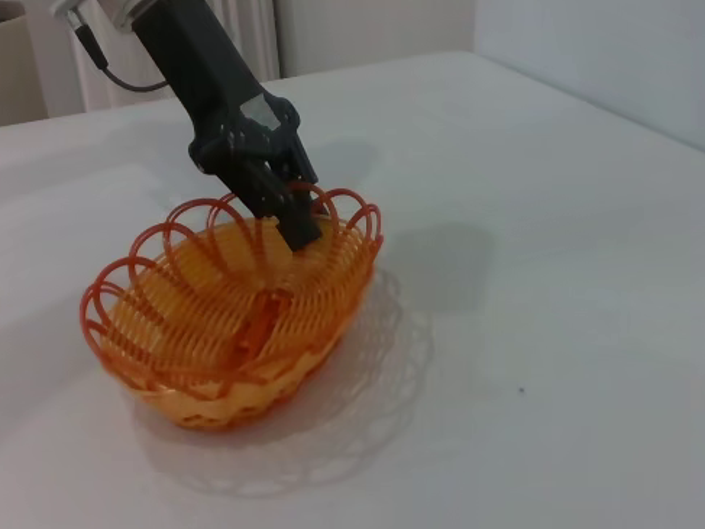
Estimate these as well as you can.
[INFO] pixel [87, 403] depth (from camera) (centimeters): 39
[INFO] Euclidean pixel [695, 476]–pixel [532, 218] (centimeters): 22
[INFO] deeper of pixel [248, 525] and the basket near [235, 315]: basket near [235, 315]
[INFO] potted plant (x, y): Not in this picture
